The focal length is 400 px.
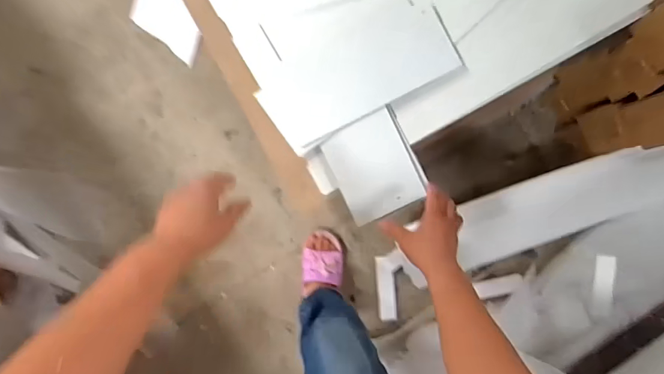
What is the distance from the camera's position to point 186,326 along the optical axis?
1.07 meters

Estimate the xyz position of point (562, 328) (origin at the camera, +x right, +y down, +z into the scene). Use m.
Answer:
(0.621, 0.382, 1.069)

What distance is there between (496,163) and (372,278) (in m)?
0.44

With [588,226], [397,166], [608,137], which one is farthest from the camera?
[588,226]

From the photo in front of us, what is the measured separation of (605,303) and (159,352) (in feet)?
3.69

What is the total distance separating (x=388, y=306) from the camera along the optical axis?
1033 mm

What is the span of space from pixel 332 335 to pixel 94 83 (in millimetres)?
903

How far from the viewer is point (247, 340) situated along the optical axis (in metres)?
1.07

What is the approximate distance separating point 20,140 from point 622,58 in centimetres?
138.7

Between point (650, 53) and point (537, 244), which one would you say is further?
point (537, 244)

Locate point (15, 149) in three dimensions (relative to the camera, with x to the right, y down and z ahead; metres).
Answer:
(-0.794, -0.095, 1.048)

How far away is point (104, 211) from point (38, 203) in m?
0.15

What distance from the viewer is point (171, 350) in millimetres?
1063

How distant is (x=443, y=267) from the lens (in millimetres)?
481

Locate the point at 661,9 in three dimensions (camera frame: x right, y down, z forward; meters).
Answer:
(0.559, -0.300, 0.665)

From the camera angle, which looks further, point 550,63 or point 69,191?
point 69,191

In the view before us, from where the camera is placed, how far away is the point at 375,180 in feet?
2.17

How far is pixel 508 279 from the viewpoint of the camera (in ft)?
3.39

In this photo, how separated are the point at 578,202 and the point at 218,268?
0.95m

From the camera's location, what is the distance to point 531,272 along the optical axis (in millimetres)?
1012

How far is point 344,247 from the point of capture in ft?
3.44

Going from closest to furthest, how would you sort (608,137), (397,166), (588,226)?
(397,166) < (608,137) < (588,226)
